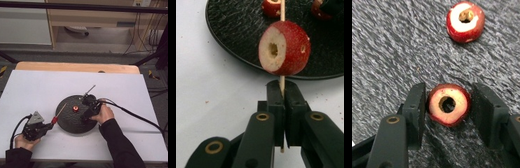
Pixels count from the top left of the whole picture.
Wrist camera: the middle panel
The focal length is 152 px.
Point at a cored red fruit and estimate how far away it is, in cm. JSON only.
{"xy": [284, 48], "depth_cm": 7.4}
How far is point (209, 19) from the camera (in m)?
0.161
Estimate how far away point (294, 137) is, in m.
0.075
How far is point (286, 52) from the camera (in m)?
0.074
